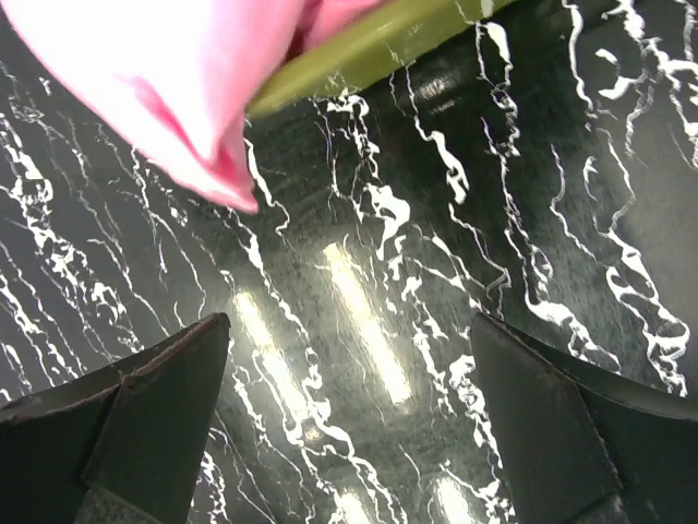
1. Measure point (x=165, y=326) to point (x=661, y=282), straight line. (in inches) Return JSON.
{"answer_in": 16.5}
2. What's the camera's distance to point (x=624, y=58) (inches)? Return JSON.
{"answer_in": 10.0}
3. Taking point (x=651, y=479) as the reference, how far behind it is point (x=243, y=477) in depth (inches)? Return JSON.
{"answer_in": 15.4}
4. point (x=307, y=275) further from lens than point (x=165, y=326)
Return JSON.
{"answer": false}
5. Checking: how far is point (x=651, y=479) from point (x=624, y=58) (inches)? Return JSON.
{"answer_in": 10.8}
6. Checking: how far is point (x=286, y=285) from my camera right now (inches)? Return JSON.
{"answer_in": 14.4}
